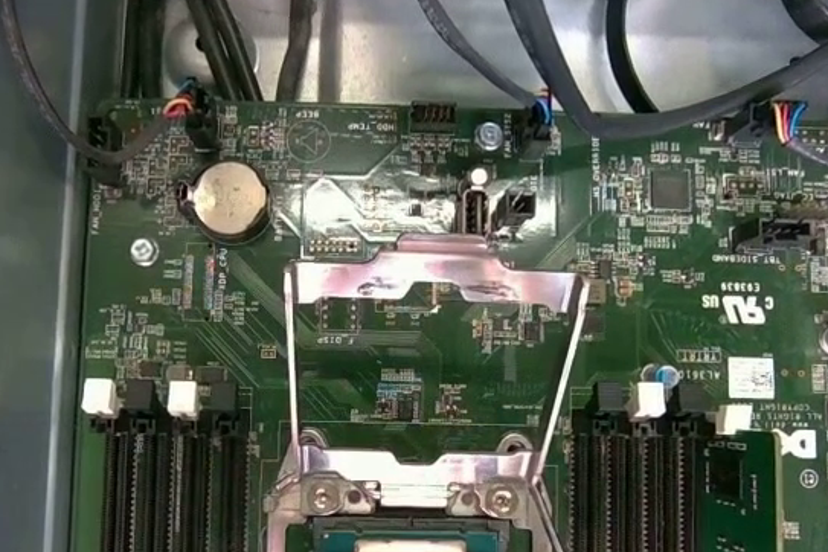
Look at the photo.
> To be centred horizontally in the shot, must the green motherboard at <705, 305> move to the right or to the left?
left
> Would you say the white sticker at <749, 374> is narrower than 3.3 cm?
yes
